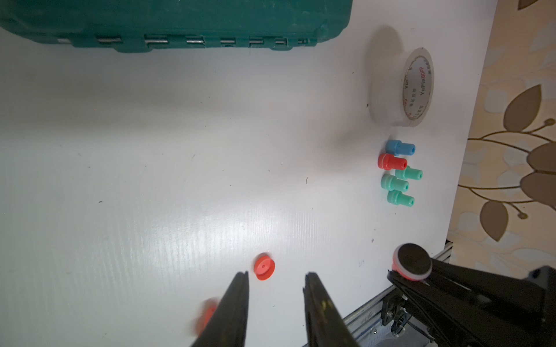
Estimate the straight-line distance from the gripper tips to the tape roll near [402, 77]. Report lengths in centimeters. Number only. 28.0
What planar nudge makes the fingers point straight at the green tool case near [130, 25], in centimeters? left: 8.4 and up: 10.9
Q: lateral offset of the red cap near [389, 163] from the end effector's fingertips. Report lengths in centimeters. right: 18.5
Would the hand remain short of the green tool case near [130, 25] following a 4 cm forward move along its axis? Yes.
I need the approach-axis distance from the fingertips to the red cap near [389, 163]. Report lengths in centimeters. Number only. 23.0
